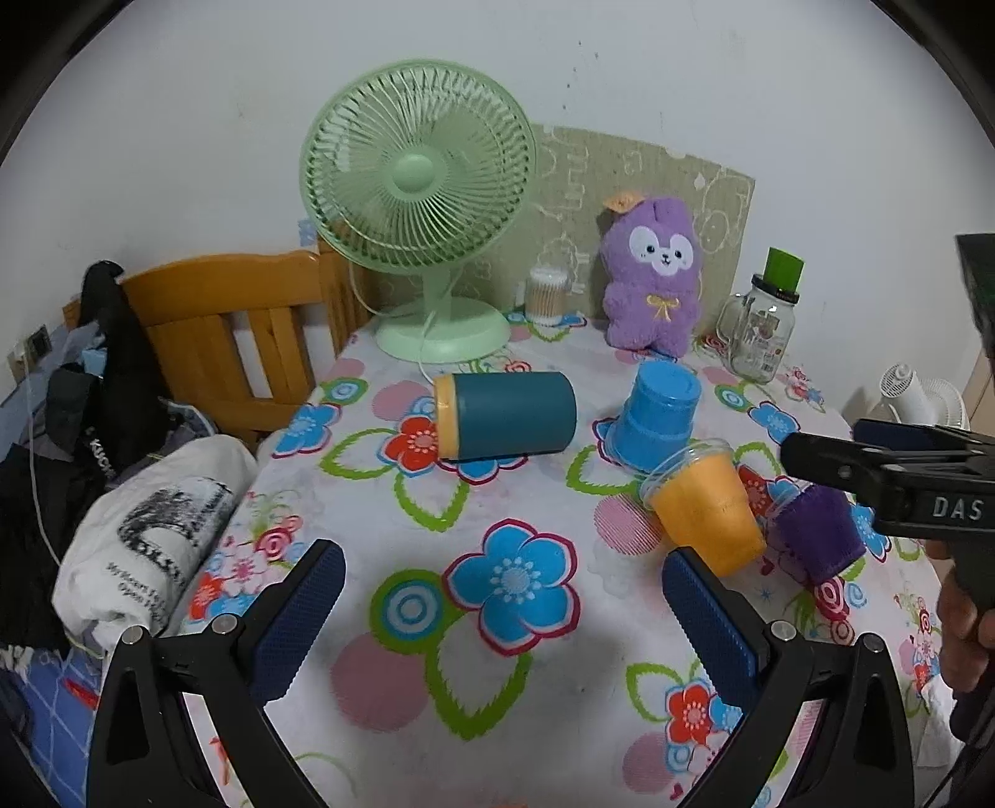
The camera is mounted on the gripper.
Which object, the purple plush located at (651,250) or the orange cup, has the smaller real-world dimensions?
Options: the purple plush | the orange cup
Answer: the orange cup
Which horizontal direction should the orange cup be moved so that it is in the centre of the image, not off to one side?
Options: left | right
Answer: left
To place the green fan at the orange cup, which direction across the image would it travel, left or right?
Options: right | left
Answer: right
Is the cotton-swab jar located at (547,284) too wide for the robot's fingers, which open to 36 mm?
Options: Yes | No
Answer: Yes
